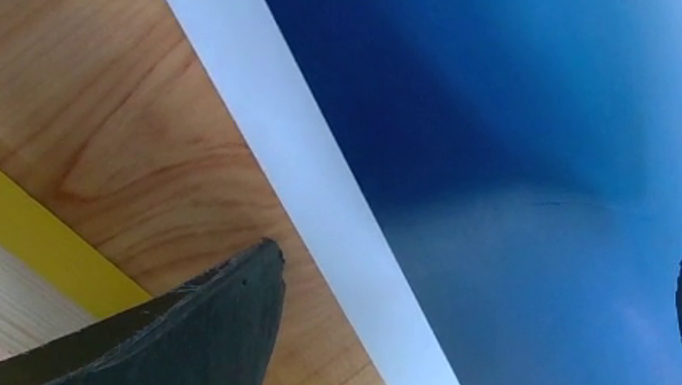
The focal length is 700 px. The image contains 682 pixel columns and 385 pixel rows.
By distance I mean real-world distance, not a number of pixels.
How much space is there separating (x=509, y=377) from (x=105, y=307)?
9.7cm

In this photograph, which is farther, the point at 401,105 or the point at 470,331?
the point at 470,331

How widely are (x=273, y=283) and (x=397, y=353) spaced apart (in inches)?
1.60

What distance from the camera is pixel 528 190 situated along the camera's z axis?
0.155m

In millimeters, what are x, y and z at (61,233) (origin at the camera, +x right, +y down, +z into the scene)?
(-54, 8, 151)

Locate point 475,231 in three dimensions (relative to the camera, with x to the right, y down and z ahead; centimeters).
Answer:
(3.2, 0.9, 15.9)

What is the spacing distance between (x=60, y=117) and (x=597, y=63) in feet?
0.352

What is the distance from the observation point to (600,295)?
0.549 feet

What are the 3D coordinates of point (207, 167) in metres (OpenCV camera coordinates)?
(-0.026, -0.005, 0.149)

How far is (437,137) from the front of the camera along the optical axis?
0.149 metres

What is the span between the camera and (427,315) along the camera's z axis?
16.8 cm

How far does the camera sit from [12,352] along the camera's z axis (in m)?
0.150

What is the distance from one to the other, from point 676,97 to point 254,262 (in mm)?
97

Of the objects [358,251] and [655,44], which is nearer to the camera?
[655,44]

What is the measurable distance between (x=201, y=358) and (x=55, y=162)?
0.056m

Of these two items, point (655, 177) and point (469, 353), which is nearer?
point (655, 177)

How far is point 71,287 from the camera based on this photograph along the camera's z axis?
0.486 ft

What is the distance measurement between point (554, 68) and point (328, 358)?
0.283ft

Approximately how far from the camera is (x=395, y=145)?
0.492 feet

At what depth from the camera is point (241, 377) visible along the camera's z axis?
5.19 inches

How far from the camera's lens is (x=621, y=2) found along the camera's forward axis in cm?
13.5
